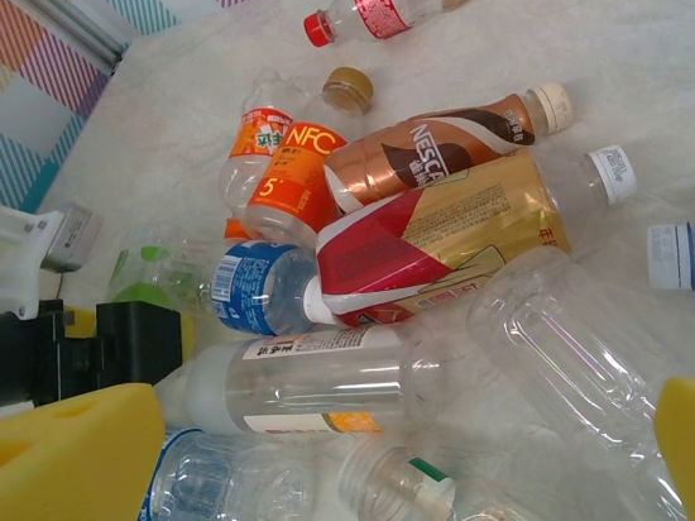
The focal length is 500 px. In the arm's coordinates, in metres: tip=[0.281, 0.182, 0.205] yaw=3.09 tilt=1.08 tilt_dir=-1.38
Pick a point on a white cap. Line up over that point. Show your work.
White cap: pixel (670, 242)
Where the gripper would land: (571, 486)
Offset right in the image ≈ 0.070 m
Offset up in the image ≈ 0.096 m
Image right, in the arm's axes = (cos(yaw), sin(yaw)) = (cos(3.09), sin(3.09)) = (-0.999, 0.052)
Image up, in the arm's axes = (-sin(yaw), cos(yaw)) = (-0.052, -0.999)
Move = offset right × image right + offset up × image up = 0.070 × (-0.999, 0.052) + 0.096 × (-0.052, -0.999) = (-0.075, -0.092) m
Goal = tip + move = (0.281, 0.182) + (-0.075, -0.092) = (0.206, 0.090) m
Distance to move = √((-0.075)² + (-0.092)²) = 0.119 m
Lined up before moving (within 0.02 m)? 0.119 ≥ 0.02, so no
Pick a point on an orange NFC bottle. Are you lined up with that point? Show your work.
Orange NFC bottle: pixel (291, 208)
Where the gripper would land: (571, 486)
Offset right in the image ≈ -0.146 m
Offset up in the image ≈ 0.171 m
Image right, in the arm's axes = (cos(yaw), sin(yaw)) = (cos(3.09), sin(3.09)) = (-0.999, 0.052)
Image up, in the arm's axes = (-sin(yaw), cos(yaw)) = (-0.052, -0.999)
Move = offset right × image right + offset up × image up = -0.146 × (-0.999, 0.052) + 0.171 × (-0.052, -0.999) = (0.137, -0.178) m
Goal = tip + move = (0.281, 0.182) + (0.137, -0.178) = (0.418, 0.004) m
Distance to move = √(0.137² + (-0.178)²) = 0.225 m
Lined up (within 0.02 m)? 0.225 ≥ 0.02, so no
